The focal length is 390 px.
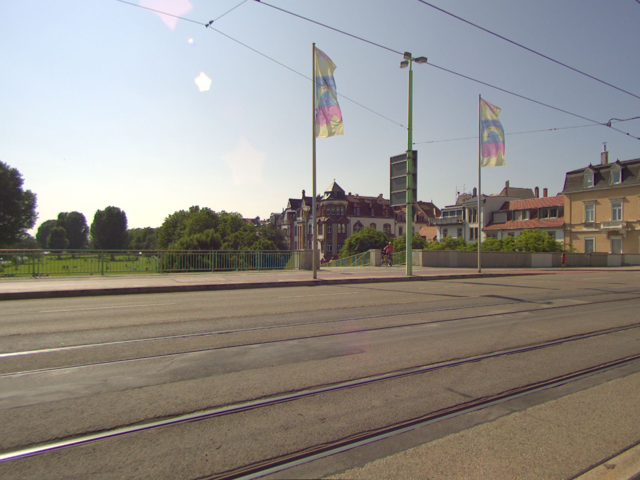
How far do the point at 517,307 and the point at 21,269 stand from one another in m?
17.7

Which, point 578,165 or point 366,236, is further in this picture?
point 366,236

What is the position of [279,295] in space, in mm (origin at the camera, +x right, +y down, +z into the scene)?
(-1181, 1558, 11386)

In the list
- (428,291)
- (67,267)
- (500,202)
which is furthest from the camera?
(500,202)

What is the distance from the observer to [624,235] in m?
42.6

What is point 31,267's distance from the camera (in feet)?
51.4

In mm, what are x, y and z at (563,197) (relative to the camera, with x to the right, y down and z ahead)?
(29671, -5014, 48596)

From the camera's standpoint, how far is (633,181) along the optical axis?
41.9m

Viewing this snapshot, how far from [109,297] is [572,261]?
118 feet

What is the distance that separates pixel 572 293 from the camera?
12.3 metres

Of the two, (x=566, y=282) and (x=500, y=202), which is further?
(x=500, y=202)

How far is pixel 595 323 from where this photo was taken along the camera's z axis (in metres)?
7.41

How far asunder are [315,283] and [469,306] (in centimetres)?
756

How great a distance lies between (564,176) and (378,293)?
47.1m

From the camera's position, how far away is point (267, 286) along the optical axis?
1451 centimetres

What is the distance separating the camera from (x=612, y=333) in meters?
6.60

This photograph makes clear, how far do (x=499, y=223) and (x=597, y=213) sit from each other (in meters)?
13.2

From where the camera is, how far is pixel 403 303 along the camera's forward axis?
9502 mm

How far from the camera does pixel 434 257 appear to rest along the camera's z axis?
89.7 ft

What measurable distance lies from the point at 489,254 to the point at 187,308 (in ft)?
85.6

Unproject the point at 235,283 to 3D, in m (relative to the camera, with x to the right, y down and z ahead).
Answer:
(-3.17, 1.56, 14.64)

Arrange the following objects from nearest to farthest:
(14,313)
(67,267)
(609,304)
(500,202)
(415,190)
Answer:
(14,313)
(609,304)
(67,267)
(415,190)
(500,202)

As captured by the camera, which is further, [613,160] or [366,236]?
[366,236]
